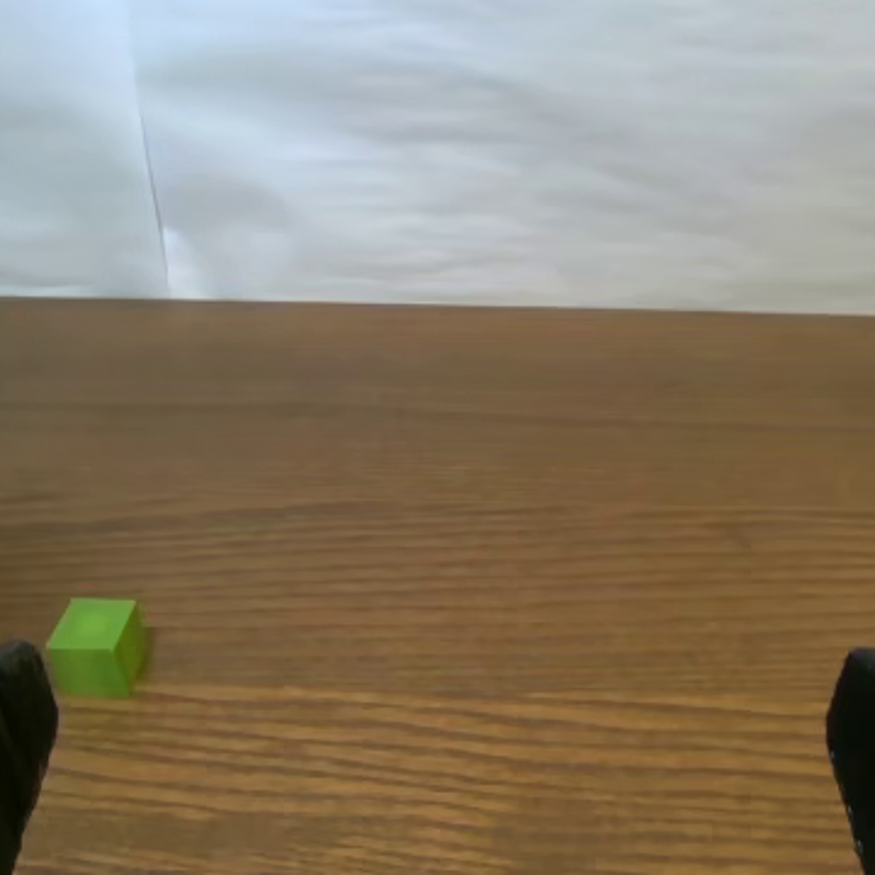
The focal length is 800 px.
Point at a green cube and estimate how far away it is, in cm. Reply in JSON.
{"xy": [98, 645], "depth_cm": 30.3}
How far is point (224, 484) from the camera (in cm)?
43.5
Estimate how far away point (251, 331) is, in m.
0.597
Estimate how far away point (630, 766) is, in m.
0.289
